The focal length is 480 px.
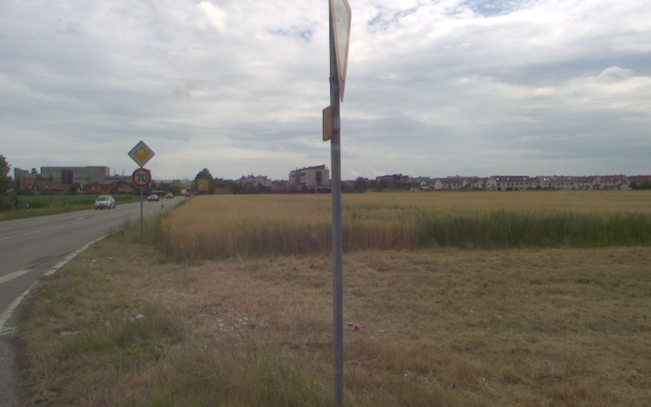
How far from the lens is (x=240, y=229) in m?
13.7

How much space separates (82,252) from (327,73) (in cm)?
1064

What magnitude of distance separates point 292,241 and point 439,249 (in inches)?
153

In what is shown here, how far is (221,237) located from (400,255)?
4.53 m

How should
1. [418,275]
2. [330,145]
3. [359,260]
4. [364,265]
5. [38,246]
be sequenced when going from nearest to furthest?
[330,145]
[418,275]
[364,265]
[359,260]
[38,246]

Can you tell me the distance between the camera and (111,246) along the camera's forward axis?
43.3 ft

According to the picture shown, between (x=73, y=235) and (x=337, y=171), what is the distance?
17.7 meters

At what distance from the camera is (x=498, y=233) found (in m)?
14.7

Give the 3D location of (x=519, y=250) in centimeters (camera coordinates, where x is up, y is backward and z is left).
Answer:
(-124, -1364, -532)

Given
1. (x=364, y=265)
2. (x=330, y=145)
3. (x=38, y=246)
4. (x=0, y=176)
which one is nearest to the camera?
(x=330, y=145)

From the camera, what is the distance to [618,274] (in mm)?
9914

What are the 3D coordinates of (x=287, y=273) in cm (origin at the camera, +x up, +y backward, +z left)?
(-129, -936, 75)

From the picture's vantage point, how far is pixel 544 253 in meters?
12.9

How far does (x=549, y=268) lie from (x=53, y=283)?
9.56 metres

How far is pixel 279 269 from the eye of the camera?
9.74m

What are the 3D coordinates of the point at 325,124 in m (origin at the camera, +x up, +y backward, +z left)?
(0.48, -3.02, 0.00)

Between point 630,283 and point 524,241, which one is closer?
point 630,283

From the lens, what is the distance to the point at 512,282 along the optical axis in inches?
350

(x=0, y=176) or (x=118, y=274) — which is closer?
(x=118, y=274)

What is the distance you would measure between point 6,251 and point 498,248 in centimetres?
1358

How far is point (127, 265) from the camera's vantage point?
10.2 meters

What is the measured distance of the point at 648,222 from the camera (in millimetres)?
16230
